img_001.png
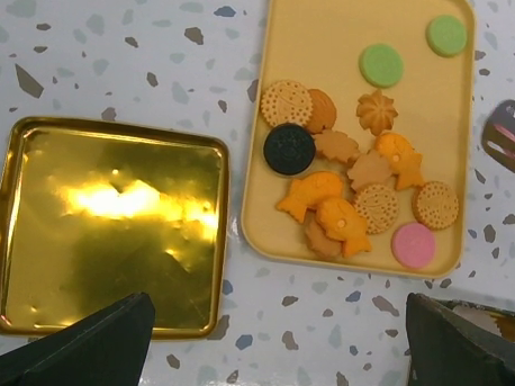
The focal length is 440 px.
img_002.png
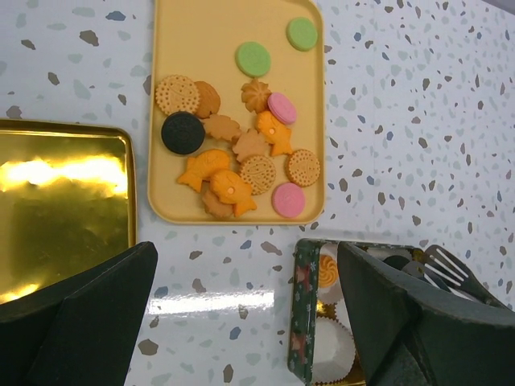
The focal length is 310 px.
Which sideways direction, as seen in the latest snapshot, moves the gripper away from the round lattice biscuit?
right
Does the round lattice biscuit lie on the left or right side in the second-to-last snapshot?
right
